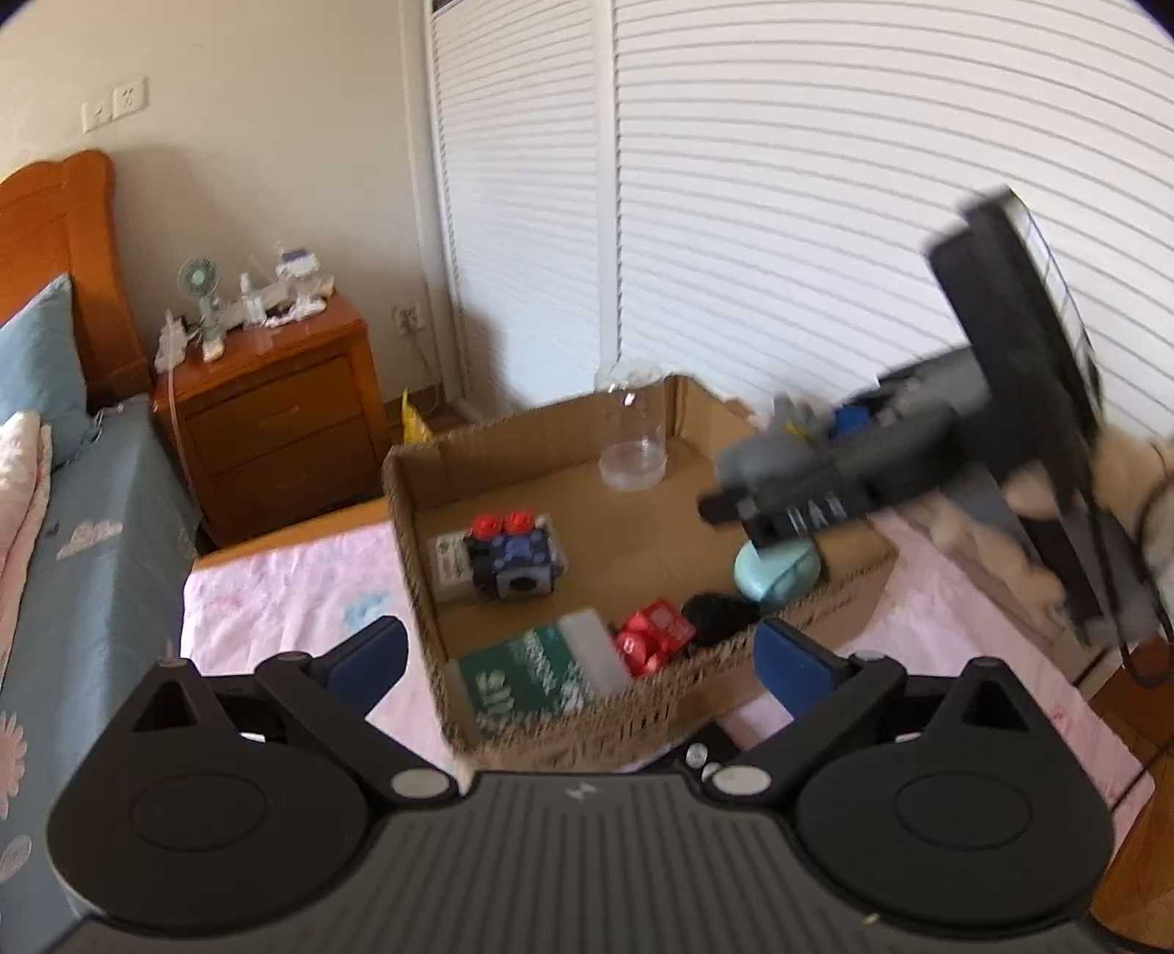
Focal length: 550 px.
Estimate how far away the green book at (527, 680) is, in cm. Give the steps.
Real size ≈ 7.5 cm
Opposite edges: (468, 706), (612, 645)
Size in the image = √((612 - 468)² + (706 - 645)²) = 156 px
Distance = focal length · real size / size in the image = 550 · 7.5 / 156 = 26.4 cm
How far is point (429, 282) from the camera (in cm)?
144.0
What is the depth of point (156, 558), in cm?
64.4
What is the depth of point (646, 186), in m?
0.649
